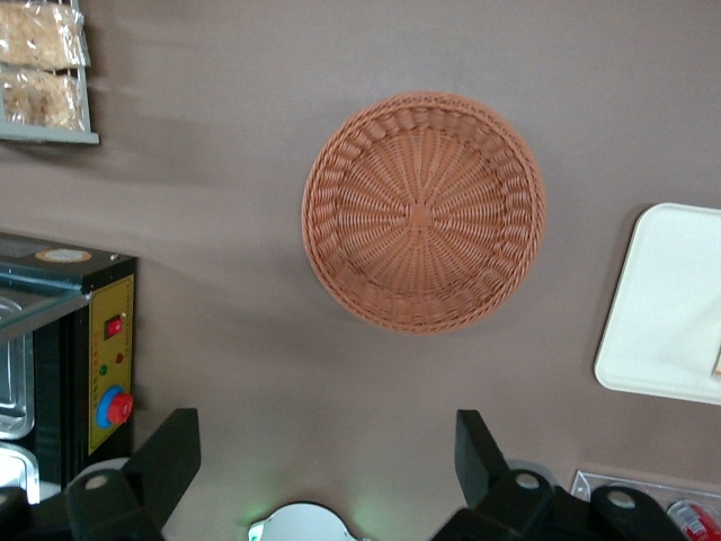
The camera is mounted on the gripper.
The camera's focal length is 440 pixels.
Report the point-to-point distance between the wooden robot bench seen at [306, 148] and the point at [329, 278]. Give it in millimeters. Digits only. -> Not in this picture
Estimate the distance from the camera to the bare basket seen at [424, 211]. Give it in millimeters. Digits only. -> 567
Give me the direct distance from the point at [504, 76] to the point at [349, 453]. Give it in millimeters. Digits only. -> 575
